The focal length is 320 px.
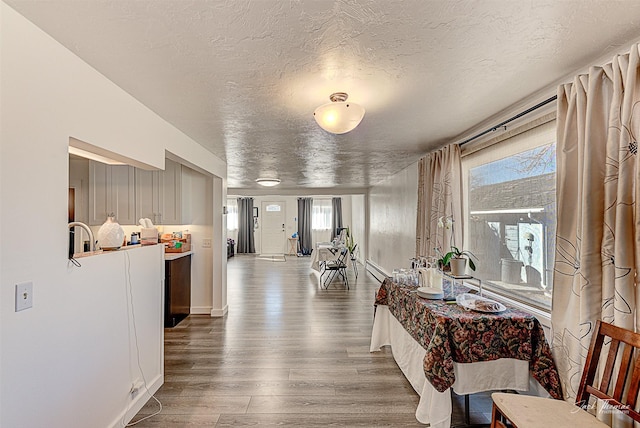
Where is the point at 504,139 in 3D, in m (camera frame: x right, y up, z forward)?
(1.49, 0.60, 2.55)

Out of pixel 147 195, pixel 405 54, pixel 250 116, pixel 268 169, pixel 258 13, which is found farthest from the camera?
pixel 268 169

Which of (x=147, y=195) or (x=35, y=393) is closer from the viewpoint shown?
(x=35, y=393)

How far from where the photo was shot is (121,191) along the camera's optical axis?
4180 millimetres

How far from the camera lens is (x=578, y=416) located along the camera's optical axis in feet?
4.80

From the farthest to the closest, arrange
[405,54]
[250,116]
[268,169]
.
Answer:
[268,169] → [250,116] → [405,54]

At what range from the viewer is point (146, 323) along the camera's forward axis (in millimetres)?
2461

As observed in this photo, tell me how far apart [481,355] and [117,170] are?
14.8 feet

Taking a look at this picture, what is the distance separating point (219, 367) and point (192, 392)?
17.0 inches

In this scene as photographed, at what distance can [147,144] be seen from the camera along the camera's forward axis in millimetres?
2340

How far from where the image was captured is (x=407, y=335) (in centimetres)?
262

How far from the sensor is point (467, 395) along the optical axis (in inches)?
83.6

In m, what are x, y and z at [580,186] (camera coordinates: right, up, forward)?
(1.40, 0.15, 1.69)

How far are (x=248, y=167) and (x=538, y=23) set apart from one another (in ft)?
13.7

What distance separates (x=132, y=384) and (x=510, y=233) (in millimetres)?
3147

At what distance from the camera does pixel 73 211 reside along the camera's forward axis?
400cm

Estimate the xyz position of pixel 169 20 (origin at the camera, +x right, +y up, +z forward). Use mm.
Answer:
(-623, 801, 1306)

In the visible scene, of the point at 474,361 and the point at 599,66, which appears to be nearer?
the point at 599,66

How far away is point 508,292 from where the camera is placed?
2.65 meters

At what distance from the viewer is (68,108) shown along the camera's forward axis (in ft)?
5.19

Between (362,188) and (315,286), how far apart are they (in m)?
3.12

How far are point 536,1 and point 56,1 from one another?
1843 millimetres

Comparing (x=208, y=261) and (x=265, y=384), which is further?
(x=208, y=261)
